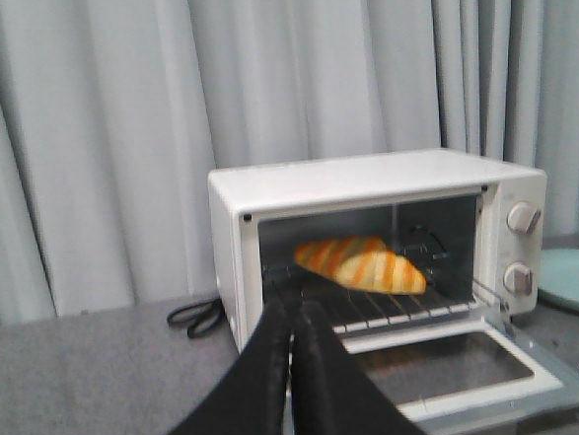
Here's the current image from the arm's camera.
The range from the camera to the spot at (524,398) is 17.3 in.
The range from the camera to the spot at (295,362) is 3.6 in.
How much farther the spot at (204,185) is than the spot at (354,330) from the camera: 6.4 in.
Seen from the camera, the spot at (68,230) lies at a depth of 26.5 in.
